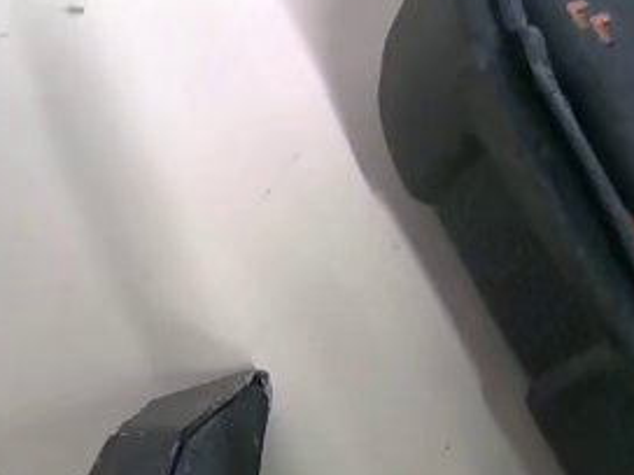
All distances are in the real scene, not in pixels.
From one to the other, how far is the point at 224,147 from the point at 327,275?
1.9 cm

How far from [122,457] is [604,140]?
5.8 centimetres

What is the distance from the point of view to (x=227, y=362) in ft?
0.34

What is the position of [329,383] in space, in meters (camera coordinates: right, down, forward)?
(0.002, 0.017, 0.106)

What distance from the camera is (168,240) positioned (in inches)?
4.24

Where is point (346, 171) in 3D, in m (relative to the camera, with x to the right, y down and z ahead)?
(0.004, -0.008, 0.117)

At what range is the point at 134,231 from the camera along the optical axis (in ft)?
0.35

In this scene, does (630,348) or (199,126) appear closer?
(630,348)

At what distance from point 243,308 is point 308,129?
25 millimetres

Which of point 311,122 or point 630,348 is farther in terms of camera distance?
point 311,122

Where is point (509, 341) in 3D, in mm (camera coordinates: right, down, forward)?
(23, 12, 108)

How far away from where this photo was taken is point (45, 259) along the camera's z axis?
10.4 centimetres

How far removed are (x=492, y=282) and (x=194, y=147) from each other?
0.04 meters

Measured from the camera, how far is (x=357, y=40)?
0.409 ft

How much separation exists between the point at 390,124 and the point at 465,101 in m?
0.02

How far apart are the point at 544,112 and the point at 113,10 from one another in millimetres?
53

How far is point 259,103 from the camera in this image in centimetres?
11.7

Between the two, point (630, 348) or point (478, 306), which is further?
point (478, 306)

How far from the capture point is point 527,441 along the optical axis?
110 mm

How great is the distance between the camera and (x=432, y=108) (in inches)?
4.22

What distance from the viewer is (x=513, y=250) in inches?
4.04
